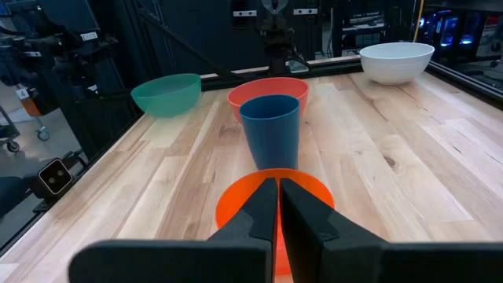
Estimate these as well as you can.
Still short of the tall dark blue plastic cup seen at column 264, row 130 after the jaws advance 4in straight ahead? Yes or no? yes
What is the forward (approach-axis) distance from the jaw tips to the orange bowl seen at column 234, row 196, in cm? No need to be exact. 15cm
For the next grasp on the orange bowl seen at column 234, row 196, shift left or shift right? left
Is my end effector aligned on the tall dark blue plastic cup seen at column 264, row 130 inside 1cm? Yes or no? no
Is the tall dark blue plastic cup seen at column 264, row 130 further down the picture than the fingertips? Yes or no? no
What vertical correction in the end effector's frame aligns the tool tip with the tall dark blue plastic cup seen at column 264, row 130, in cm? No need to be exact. down by 4cm
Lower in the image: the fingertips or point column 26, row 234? point column 26, row 234
